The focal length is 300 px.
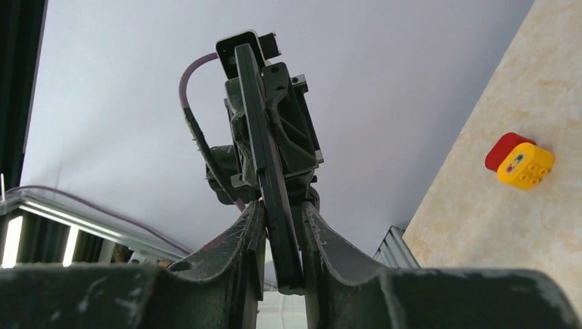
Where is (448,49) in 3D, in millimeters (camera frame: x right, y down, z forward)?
(336, -251, 629)

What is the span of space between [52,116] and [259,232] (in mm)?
836

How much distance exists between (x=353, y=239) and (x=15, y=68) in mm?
910

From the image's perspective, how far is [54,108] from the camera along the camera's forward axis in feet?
2.30

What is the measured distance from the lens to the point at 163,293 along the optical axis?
3.6 centimetres

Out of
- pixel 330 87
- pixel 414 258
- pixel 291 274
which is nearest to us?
pixel 291 274

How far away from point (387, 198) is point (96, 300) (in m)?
0.75

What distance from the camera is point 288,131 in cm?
22.1

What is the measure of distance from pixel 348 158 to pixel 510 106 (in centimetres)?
32.5

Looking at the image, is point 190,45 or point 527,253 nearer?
point 527,253

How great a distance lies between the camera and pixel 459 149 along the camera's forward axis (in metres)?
0.60

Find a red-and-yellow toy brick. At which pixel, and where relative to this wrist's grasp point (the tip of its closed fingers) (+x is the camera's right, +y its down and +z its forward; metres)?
(522, 161), offset (0.318, -0.027, 0.249)

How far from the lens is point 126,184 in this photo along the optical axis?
0.75 meters

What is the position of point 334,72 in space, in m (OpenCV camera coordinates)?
(0.096, -0.206, 0.653)

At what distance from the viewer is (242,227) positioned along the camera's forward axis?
10.5 cm

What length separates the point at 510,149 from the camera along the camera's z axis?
428mm

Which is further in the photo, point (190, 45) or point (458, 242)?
point (190, 45)

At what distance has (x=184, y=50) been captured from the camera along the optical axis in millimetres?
649
